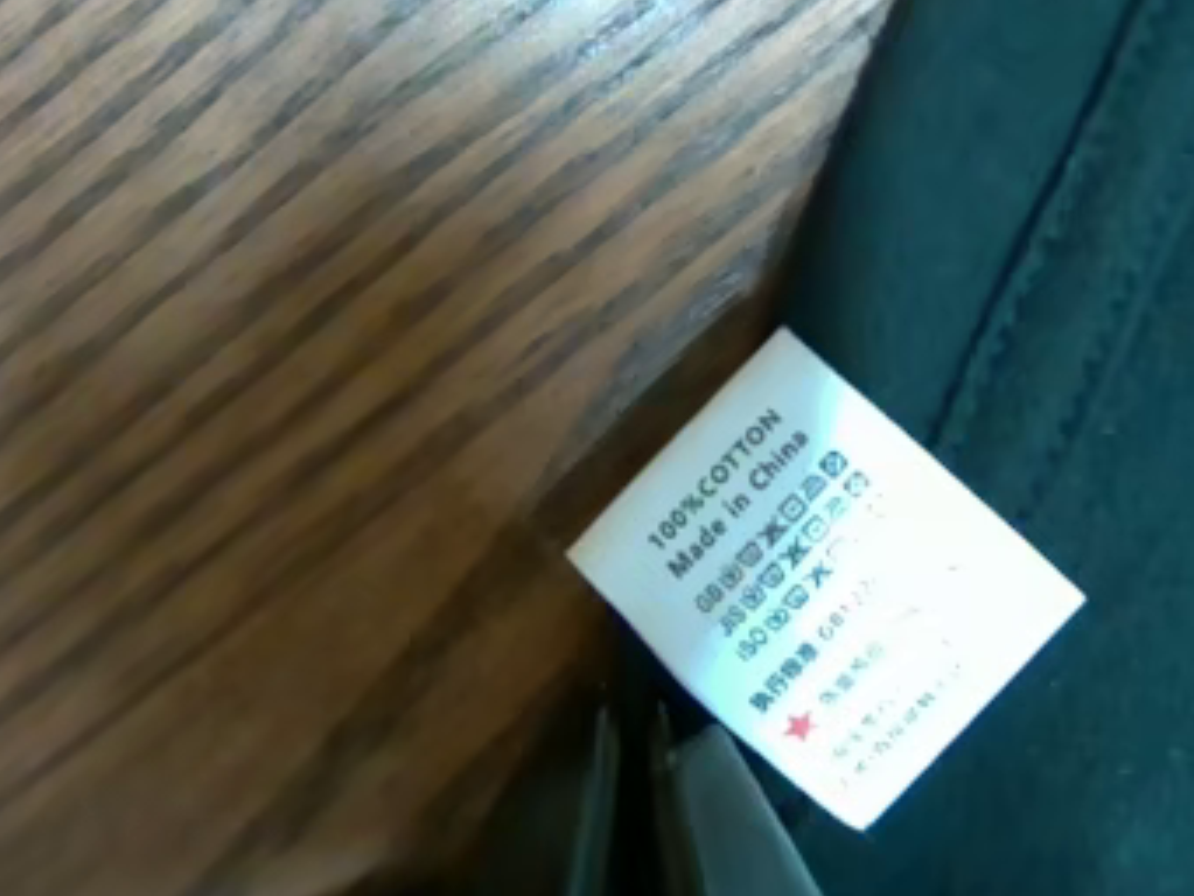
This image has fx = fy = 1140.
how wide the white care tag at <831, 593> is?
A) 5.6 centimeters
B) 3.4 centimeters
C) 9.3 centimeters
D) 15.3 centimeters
B)
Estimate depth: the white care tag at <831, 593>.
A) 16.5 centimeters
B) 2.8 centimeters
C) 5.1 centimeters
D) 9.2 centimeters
D)
